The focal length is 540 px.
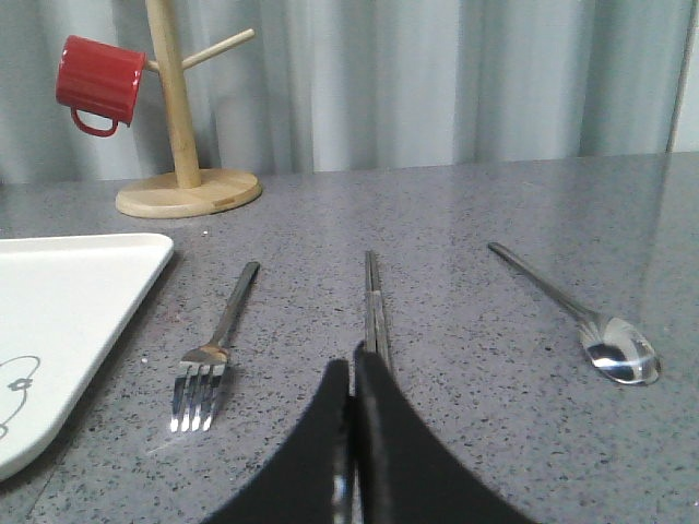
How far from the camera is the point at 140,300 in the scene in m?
0.347

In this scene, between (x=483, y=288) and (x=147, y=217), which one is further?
(x=147, y=217)

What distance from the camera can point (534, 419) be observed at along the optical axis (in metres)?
0.245

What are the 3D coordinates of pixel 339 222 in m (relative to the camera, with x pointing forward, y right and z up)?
(0.500, -0.006, 0.025)

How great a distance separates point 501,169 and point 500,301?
1.105 feet

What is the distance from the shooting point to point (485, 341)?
306mm

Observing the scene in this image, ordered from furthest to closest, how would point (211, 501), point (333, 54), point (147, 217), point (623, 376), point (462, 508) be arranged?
point (333, 54) → point (147, 217) → point (623, 376) → point (211, 501) → point (462, 508)

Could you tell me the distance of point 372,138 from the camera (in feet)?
2.202

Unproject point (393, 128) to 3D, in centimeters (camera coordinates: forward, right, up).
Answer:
(66.3, 5.9, 14.9)

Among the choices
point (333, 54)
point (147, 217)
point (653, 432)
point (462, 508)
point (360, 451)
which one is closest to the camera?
point (462, 508)

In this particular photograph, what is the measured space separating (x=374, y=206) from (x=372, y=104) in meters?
0.176

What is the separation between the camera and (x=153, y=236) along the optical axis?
44.2 centimetres

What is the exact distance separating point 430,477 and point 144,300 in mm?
335

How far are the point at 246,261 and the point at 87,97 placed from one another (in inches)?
9.00

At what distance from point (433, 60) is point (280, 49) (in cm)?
17.9

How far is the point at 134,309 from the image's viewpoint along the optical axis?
338 millimetres

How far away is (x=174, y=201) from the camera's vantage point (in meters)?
0.540

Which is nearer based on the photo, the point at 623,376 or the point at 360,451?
the point at 360,451

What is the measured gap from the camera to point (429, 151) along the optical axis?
673mm

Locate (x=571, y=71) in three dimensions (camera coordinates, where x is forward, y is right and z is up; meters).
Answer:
(0.643, 0.268, 0.211)

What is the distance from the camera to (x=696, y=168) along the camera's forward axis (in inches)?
24.32

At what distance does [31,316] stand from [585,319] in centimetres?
34.8

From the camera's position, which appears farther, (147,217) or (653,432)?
(147,217)
